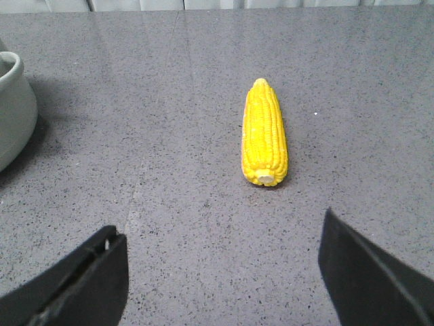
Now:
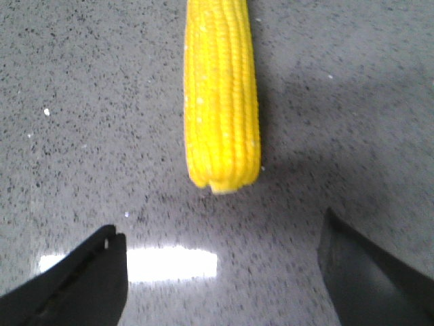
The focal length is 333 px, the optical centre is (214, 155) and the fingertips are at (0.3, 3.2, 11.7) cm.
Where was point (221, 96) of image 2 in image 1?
[265, 127]
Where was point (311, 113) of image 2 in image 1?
[318, 158]
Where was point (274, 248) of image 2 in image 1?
[298, 227]
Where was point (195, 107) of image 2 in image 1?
[250, 133]
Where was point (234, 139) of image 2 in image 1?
[273, 145]
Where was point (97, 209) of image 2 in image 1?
[178, 198]
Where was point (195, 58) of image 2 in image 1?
[251, 115]
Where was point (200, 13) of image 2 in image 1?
[254, 99]
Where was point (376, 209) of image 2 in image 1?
[368, 209]
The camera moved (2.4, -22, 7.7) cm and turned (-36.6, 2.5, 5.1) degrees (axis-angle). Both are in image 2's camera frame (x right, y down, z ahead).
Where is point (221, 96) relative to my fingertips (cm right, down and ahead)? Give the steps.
Same point in image 1: (265, 127)
Lens distortion: small
Corrected for the turn = (265, 127) rotated by (36.6, -2.5, -5.1) degrees = (249, -143)
Parallax in y = -143 − 96 = -239 px
Pixels from centre = -143 − 155 = -298 px
Depth = (focal length × move down − pixels from centre × move ahead) ÷ parallax = (333 × (-22) − (-298) × 7.7) ÷ (-239) = (-7326 − (-2294.6)) ÷ (-239) = -5031.4 ÷ (-239) = 21.1 cm
Right of the camera = (x − centre x) × depth ÷ focal length = (221 − 214) × 21.1 ÷ 333 = 0.4 cm
Down from the camera = (y − centre y) × depth ÷ focal length = (96 − 155) × 21.1 ÷ 333 = -3.7 cm
Offset = (right, down, depth) − fingertips = (0.4, -3.7, 21.1) − (0.3, 3.2, 11.7) = (0.1, -6.9, 9.4) cm
Between the fingers? no
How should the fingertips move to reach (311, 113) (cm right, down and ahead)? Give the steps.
Same point in image 1: (318, 158)
Lens distortion: small
Corrected for the turn = (318, 158) rotated by (36.6, -2.5, -5.1) degrees = (314, -98)
Parallax in y = -98 − 113 = -211 px
Pixels from centre = -98 − 155 = -253 px
Depth = (focal length × move down − pixels from centre × move ahead) ÷ parallax = (333 × (-22) − (-253) × 7.7) ÷ (-211) = (-7326 − (-1948.1)) ÷ (-211) = -5377.9 ÷ (-211) = 25.5 cm
Right of the camera = (x − centre x) × depth ÷ focal length = (311 − 214) × 25.5 ÷ 333 = 7.4 cm
Down from the camera = (y − centre y) × depth ÷ focal length = (113 − 155) × 25.5 ÷ 333 = -3.2 cm
Offset = (right, down, depth) − fingertips = (7.4, -3.2, 25.5) − (0.3, 3.2, 11.7) = (7.1, -6.4, 13.8) cm
Between the fingers? no
